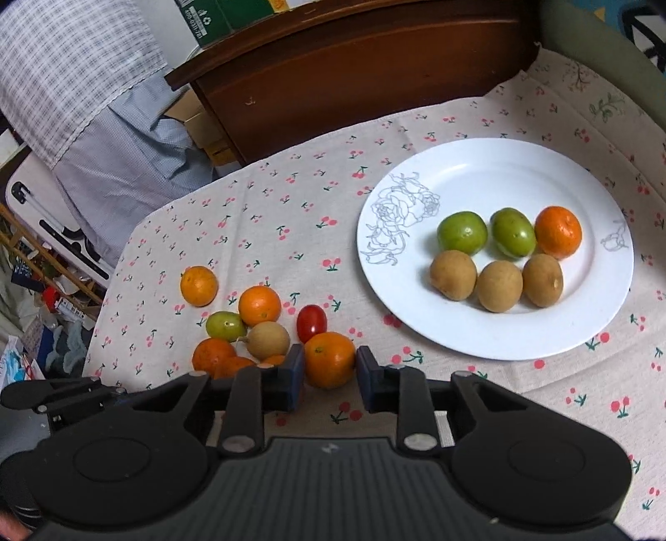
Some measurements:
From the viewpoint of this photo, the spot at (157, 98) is fifty centimetres away.
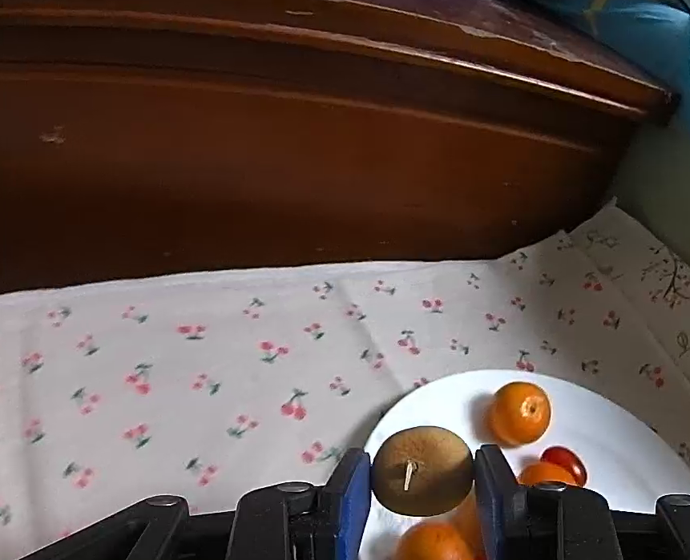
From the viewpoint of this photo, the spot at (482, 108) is thirty-six centimetres away.
